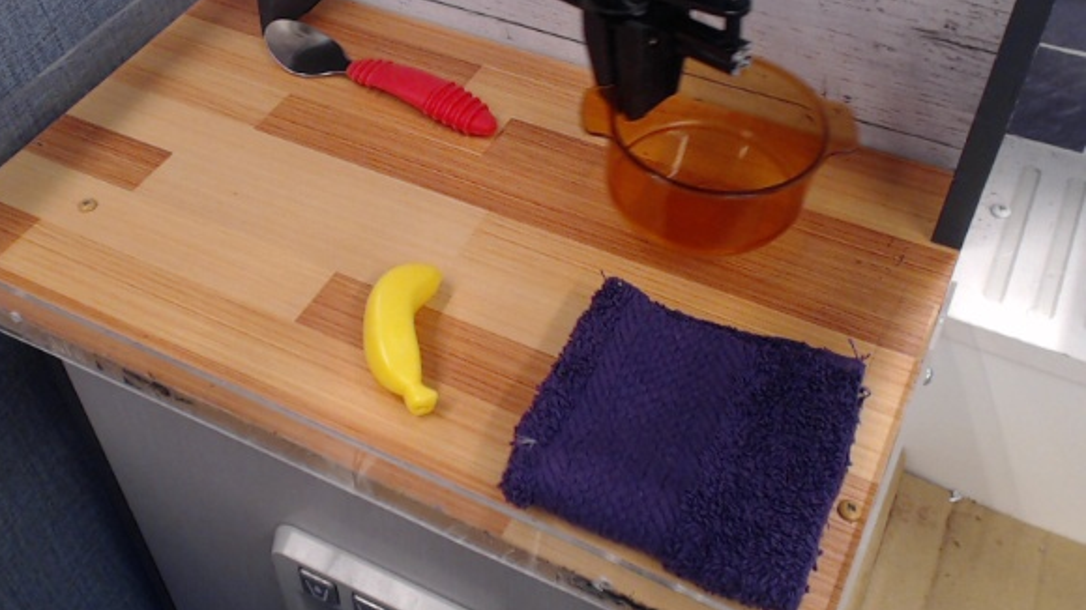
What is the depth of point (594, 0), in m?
0.443
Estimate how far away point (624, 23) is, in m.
0.450
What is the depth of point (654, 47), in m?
0.431
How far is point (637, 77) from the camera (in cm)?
44.8
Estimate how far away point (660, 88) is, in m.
0.463
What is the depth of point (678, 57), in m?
0.459
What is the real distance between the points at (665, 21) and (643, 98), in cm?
3.7
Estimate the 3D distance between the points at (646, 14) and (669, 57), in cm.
2.0
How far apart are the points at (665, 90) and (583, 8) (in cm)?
5.0
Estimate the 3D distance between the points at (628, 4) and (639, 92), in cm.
3.5
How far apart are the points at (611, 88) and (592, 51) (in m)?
0.019
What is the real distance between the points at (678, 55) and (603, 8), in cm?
3.8
